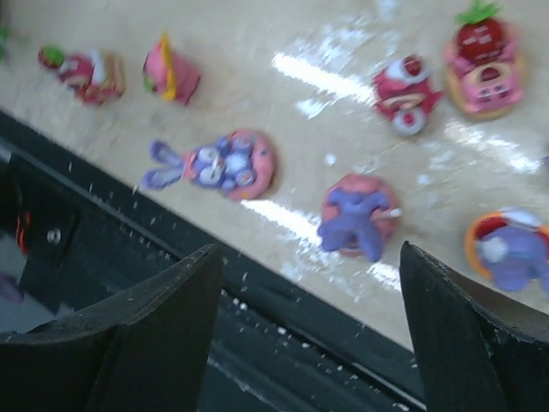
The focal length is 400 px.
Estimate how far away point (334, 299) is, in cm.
32.9
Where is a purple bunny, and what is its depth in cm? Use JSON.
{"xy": [220, 165], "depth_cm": 32.3}
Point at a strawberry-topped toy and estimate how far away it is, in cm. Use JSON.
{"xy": [483, 59], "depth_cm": 25.1}
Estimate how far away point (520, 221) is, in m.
0.24
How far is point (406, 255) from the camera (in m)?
0.14
